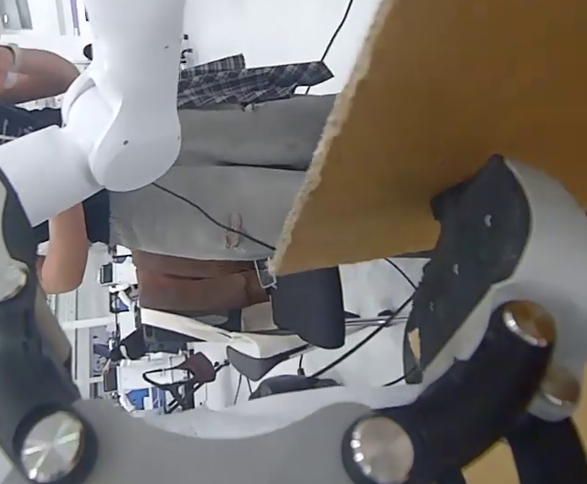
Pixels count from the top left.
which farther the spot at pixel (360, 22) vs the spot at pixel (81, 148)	The spot at pixel (360, 22).
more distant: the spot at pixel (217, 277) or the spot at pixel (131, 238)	The spot at pixel (217, 277).
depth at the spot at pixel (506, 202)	8.8 centimeters.
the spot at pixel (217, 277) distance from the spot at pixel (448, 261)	132.3 centimeters.
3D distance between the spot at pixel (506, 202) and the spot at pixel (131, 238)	75.6 centimeters.
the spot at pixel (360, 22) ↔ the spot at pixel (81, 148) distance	139.2 centimeters.
